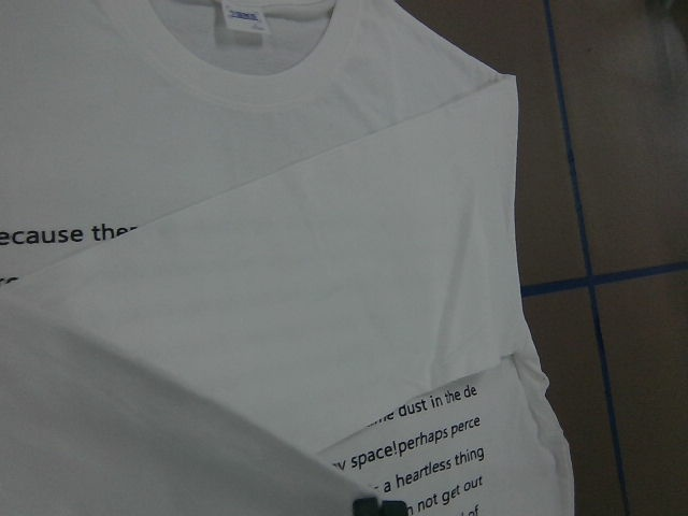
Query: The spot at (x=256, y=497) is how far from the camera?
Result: I'd estimate 210 mm.
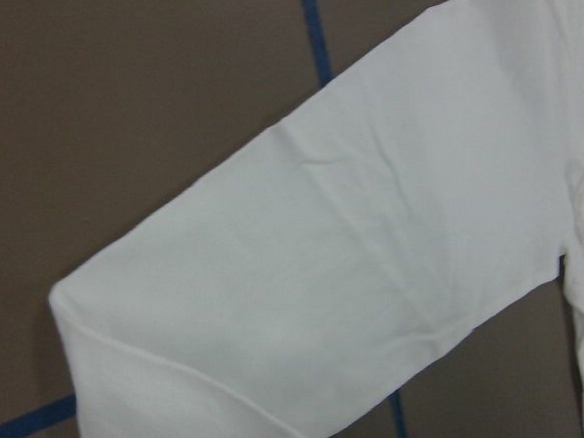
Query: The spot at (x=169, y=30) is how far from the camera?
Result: I'd estimate 229 mm.
